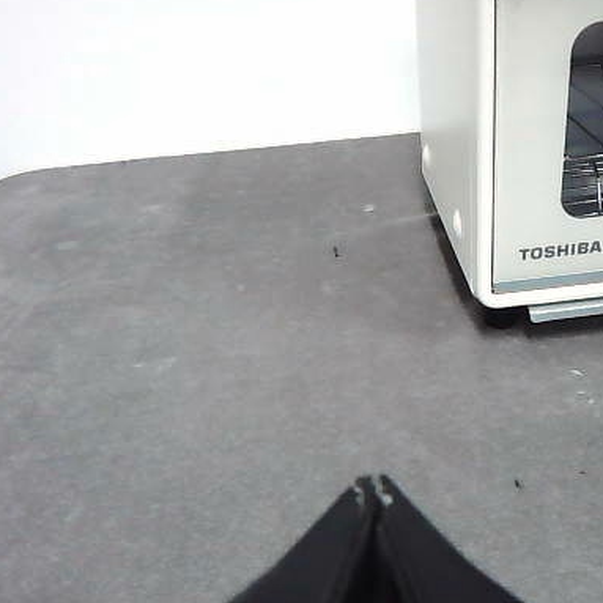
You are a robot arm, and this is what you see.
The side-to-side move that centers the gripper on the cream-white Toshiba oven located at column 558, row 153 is 0.09 metres to the right.
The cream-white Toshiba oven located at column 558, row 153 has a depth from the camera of 0.33 metres.
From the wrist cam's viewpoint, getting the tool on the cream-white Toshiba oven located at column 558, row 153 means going up.
